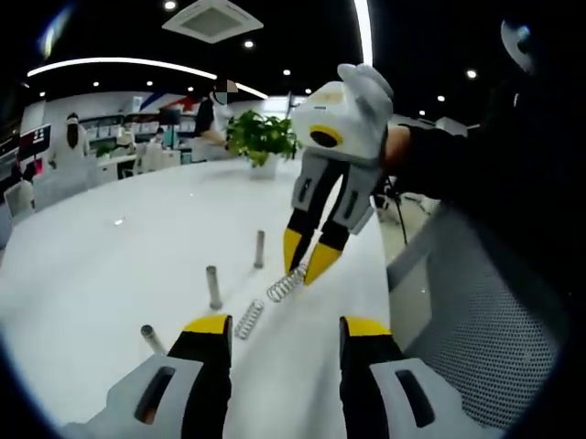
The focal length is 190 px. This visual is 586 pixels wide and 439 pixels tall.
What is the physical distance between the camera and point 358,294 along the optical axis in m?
0.253

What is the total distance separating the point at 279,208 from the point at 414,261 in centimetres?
37.6

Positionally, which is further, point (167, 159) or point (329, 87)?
point (167, 159)

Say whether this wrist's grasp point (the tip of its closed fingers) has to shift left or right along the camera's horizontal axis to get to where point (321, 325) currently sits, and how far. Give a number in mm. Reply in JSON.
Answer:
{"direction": "right", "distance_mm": 33}

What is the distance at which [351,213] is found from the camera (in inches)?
6.52

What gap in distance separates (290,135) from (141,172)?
2.507 m

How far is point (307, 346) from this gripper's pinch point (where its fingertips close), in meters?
0.088

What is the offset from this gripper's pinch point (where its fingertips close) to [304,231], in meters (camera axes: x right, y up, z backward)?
(0.011, 0.054, -0.073)

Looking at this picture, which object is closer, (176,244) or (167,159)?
(176,244)

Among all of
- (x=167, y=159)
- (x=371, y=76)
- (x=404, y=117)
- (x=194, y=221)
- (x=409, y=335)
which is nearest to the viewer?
(x=371, y=76)

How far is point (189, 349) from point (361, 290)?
9.84 inches

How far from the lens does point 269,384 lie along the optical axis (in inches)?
5.05

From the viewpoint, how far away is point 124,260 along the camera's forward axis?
9.22 inches

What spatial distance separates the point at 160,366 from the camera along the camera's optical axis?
4.9 centimetres

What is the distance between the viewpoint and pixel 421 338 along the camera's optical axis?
6.58 inches

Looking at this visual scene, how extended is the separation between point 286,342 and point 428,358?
0.537 feet

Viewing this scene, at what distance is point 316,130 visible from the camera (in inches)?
5.17

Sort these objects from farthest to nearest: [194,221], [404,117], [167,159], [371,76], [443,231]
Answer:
[404,117] → [167,159] → [194,221] → [443,231] → [371,76]

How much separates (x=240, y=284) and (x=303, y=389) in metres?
0.158

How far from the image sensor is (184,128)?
4.246m

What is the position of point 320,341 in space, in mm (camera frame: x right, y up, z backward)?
(32, -122, -179)

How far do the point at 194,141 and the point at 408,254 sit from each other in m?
1.764

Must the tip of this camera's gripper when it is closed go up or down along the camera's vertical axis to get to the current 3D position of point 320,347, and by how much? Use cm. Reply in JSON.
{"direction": "down", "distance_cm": 6.7}

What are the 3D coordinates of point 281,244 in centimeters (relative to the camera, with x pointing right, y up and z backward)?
(-1.5, -3.3, -36.1)

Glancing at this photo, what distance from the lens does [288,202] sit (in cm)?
60.4

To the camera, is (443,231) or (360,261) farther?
(360,261)

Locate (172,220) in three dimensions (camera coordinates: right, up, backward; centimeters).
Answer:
(-27.1, 1.4, -39.2)
